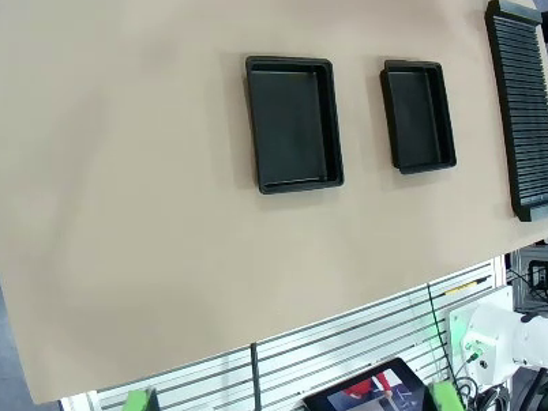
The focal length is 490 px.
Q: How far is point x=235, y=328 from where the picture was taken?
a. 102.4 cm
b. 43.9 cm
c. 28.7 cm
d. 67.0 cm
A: d
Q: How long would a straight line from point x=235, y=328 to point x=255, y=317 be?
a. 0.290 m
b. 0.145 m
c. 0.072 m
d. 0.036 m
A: d
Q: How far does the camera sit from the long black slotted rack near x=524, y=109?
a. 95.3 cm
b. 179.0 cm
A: a
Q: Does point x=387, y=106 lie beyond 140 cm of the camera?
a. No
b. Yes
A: a
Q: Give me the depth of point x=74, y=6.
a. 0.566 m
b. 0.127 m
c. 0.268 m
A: a
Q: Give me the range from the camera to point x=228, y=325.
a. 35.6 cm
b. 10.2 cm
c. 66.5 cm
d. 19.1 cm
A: c
